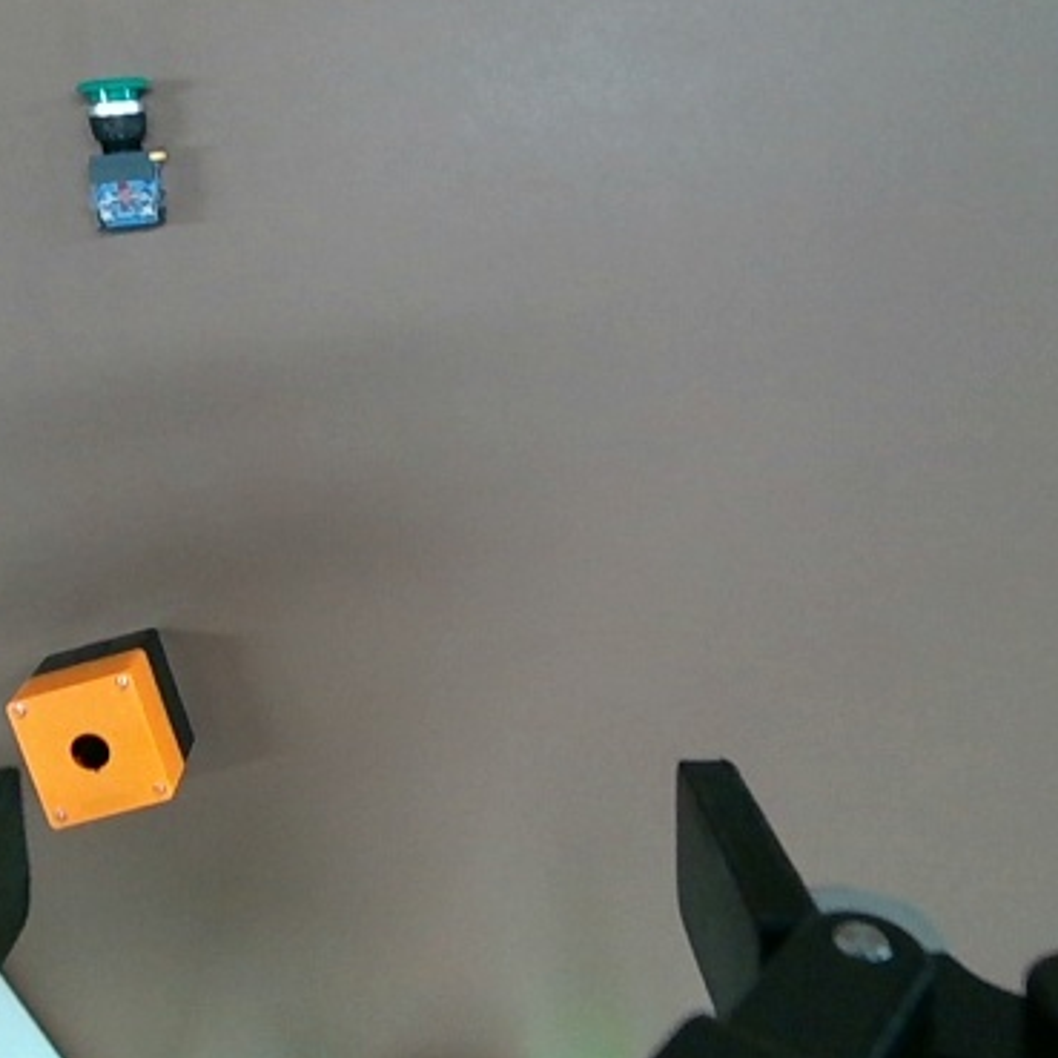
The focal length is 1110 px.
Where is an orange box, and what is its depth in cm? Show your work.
Pixel: (104, 732)
Endpoints: (24, 756), (182, 703)
Size in the image = sqrt((182 - 24)^2 + (756 - 703)^2) = 167 px
True size ≈ 8.9 cm
Depth = focal length * true size / size in the image = 1110 * 8.9 / 167 = 59.2 cm
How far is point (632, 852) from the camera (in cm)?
68.7
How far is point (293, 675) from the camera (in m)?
0.666
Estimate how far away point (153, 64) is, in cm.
60.5
